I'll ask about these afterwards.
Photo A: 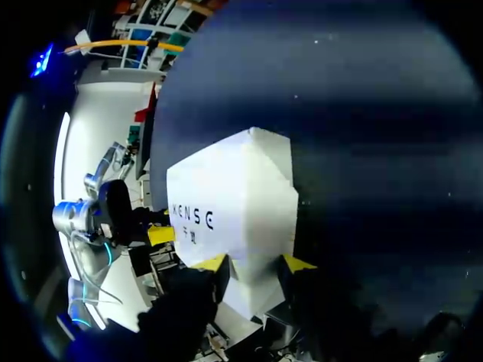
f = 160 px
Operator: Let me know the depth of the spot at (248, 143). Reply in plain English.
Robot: The z-distance from the camera to the spot at (248, 143) is 9.2 centimetres.
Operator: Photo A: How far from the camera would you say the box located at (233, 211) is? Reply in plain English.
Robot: The box located at (233, 211) appears at a camera distance of 9.7 centimetres.
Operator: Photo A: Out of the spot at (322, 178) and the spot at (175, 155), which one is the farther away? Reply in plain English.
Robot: Comparing the spot at (322, 178) with the spot at (175, 155), the object at greater depth is the spot at (175, 155).
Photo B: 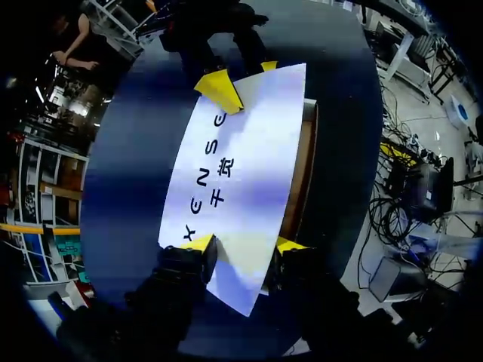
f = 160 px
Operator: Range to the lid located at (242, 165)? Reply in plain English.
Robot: From the lens, the lid located at (242, 165) is about 10.8 centimetres away.
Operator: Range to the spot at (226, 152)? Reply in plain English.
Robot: Along the camera's viewing axis, the spot at (226, 152) is 12.0 centimetres out.
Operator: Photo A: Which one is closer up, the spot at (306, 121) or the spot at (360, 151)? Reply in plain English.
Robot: Between the spot at (306, 121) and the spot at (360, 151), the lens is nearest to the spot at (360, 151).
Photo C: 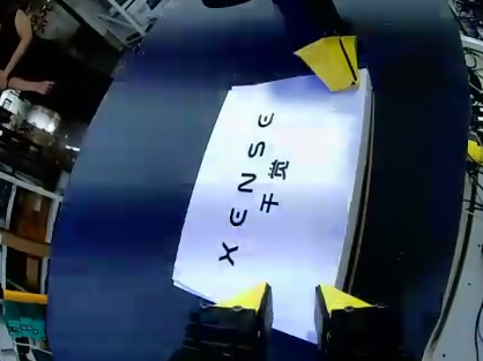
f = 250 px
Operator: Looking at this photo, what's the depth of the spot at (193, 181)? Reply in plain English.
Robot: The camera is separated from the spot at (193, 181) by 27.2 centimetres.
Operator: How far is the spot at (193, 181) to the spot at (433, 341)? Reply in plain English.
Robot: The segment joining the spot at (193, 181) and the spot at (433, 341) has a length of 91.6 centimetres.
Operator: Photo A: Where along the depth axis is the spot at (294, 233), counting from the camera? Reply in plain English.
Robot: The picture puts the spot at (294, 233) at a depth of 10.9 centimetres.
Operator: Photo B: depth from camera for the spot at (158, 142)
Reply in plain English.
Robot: Measured from the camera, the spot at (158, 142) is 23.4 centimetres away.
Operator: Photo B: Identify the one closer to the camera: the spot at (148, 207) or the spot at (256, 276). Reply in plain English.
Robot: The spot at (148, 207) and the spot at (256, 276) differ in depth, and the closer of them is the spot at (256, 276).
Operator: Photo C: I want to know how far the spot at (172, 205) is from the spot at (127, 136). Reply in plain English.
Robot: The 3D distance between the spot at (172, 205) and the spot at (127, 136) comes to 18.6 centimetres.
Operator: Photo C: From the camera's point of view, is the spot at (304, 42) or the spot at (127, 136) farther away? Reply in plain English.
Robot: Of the pair the spot at (127, 136) and the spot at (304, 42), the one farther out is the spot at (127, 136).
